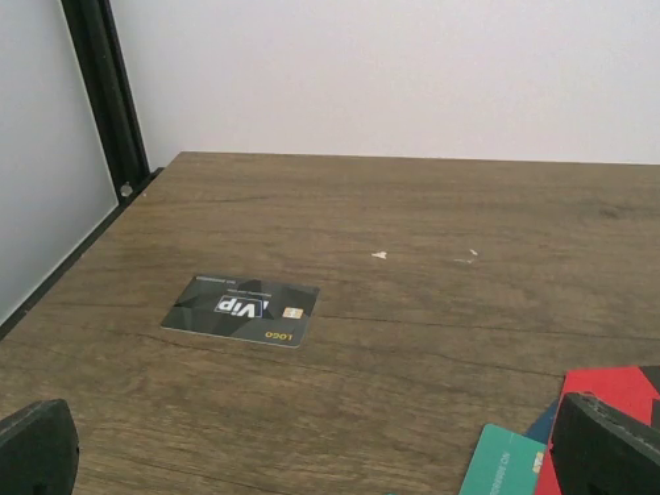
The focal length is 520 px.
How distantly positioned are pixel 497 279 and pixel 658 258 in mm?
110

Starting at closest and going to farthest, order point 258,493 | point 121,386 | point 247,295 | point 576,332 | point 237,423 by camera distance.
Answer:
point 258,493
point 237,423
point 121,386
point 576,332
point 247,295

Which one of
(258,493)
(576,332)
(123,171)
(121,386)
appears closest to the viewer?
(258,493)

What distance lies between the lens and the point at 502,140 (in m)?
0.468

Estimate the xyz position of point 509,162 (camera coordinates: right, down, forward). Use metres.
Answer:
(0.163, -0.077, 0.474)

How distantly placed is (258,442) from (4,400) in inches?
5.46

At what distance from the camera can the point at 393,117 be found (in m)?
0.470

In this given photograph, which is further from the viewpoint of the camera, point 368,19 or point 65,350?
point 368,19

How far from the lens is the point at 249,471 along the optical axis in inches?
8.78

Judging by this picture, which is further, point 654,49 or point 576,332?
point 654,49

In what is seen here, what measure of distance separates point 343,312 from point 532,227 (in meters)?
0.166

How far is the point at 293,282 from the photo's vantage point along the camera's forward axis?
1.099 ft

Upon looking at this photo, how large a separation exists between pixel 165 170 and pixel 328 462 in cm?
35.0

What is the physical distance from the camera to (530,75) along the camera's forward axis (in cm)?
43.2

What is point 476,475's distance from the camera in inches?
8.55

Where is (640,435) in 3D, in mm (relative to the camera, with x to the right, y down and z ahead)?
(45, 27, 76)

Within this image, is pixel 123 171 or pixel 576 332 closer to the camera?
pixel 576 332

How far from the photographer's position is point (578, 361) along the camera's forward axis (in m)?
0.270

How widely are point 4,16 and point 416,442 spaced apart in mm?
393

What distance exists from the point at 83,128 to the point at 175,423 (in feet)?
1.060

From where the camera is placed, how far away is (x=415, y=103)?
0.460 m

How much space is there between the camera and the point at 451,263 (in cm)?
34.5

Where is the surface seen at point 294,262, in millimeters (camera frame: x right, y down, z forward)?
(-25, 10, 353)
